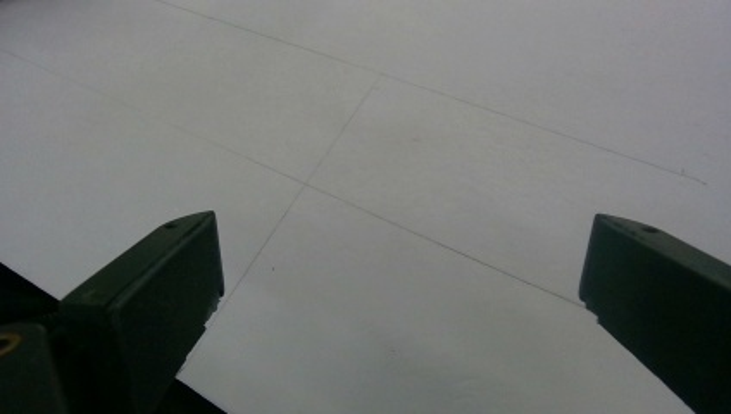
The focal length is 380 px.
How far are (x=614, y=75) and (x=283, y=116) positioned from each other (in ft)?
0.68

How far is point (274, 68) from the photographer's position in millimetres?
249

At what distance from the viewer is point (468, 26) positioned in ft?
0.85

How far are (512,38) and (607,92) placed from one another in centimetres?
7.0

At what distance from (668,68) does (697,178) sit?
0.08m

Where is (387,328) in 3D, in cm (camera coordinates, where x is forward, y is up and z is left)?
(16.9, -5.5, -1.0)

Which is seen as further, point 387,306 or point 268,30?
point 268,30

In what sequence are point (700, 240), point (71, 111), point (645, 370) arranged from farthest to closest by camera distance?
point (71, 111)
point (700, 240)
point (645, 370)

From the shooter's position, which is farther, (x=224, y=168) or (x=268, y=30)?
(x=268, y=30)

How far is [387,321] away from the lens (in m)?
0.17

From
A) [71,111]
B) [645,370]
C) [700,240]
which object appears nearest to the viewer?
[645,370]

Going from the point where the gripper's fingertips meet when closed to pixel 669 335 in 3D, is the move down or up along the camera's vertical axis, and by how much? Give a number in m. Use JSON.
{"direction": "down", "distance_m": 0.018}

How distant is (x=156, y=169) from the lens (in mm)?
215

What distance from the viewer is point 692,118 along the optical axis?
216mm

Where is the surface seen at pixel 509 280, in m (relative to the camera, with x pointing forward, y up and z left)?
(0.177, -0.035, -0.068)

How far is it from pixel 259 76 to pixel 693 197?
0.848 ft

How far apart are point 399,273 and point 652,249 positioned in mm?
117

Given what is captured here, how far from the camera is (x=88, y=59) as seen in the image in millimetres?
261

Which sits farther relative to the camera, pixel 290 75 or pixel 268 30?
pixel 268 30

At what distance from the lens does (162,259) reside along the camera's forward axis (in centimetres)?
6.9

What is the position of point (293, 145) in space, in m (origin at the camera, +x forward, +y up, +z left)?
(0.219, 0.035, 0.041)

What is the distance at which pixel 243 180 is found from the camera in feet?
0.69

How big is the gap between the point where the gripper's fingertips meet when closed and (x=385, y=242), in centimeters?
7.7

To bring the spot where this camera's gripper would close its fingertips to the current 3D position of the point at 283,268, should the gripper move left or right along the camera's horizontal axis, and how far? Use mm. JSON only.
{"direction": "left", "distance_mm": 49}

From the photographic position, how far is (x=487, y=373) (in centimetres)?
15.8

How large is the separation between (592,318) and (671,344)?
0.11m

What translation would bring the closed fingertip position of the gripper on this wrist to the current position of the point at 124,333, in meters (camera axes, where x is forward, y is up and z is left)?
(-0.055, -0.013, 0.046)
